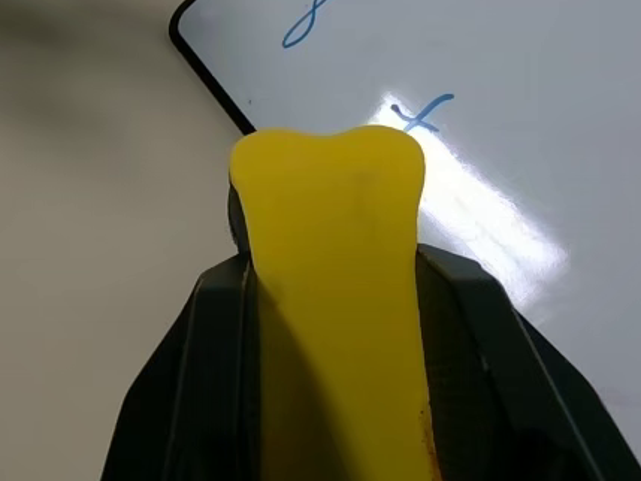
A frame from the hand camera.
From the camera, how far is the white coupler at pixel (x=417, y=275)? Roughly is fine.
Not in frame.
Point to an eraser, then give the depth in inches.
(x=335, y=308), 4 inches
